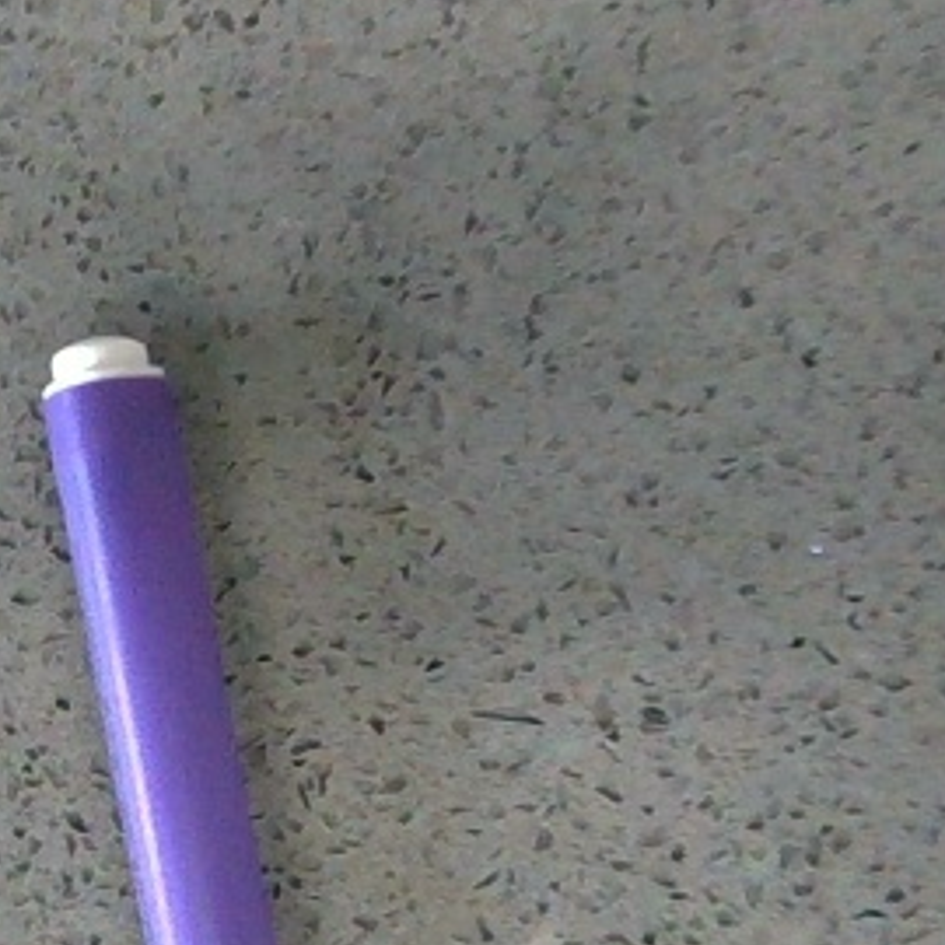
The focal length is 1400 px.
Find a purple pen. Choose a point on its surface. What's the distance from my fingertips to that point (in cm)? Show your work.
Where the fingertips would meet: at (399, 742), depth ~ 10.2 cm
Purple pen: at (110, 407), depth ~ 16.5 cm
Forward = object depth - fingertip depth = 16.5 - 10.2 = 6.3 cm
Right of the fingertips ~ -2.9 cm
Down from the fingertips ~ -2.6 cm
Distance = sqrt(forward**2 + right**2 + down**2) = sqrt(6.3**2 + (-2.9)**2 + (-2.6)**2) = 7.4 cm
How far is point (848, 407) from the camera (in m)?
0.166
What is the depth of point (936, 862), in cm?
15.9
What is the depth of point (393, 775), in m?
0.168
